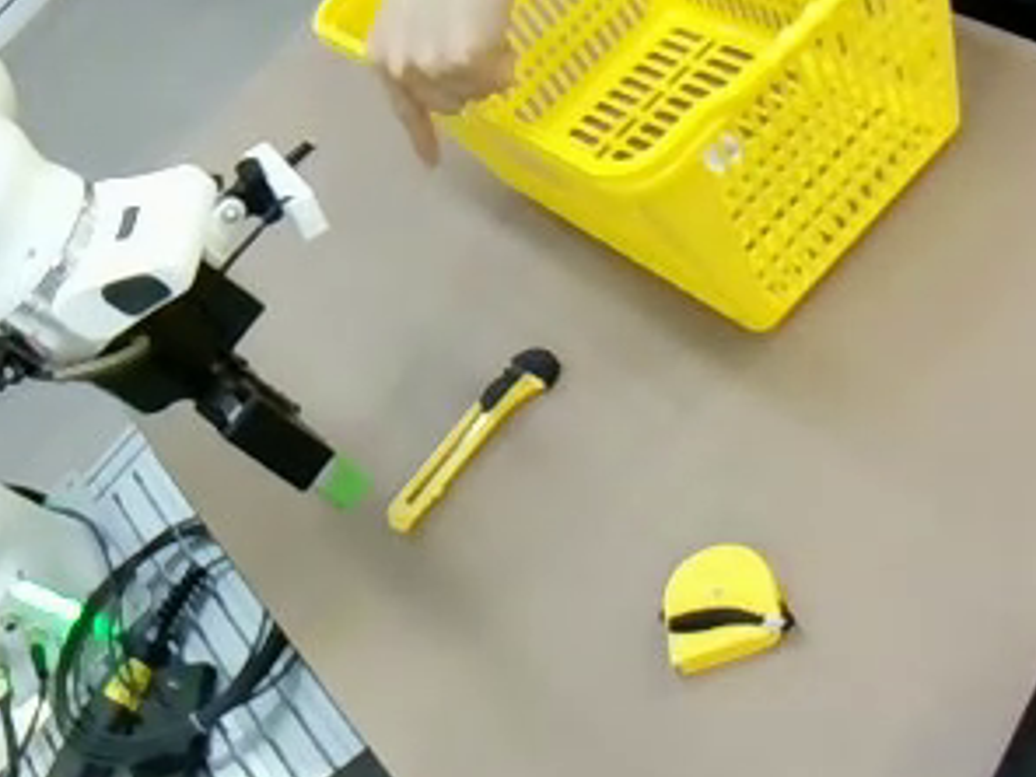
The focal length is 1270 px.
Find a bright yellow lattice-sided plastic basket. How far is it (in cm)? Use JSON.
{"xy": [838, 68], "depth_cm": 59.4}
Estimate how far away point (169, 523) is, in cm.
113.4
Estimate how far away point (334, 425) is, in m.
0.872
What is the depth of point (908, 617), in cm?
59.5
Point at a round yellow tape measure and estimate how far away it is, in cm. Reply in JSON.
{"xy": [722, 610], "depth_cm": 62.4}
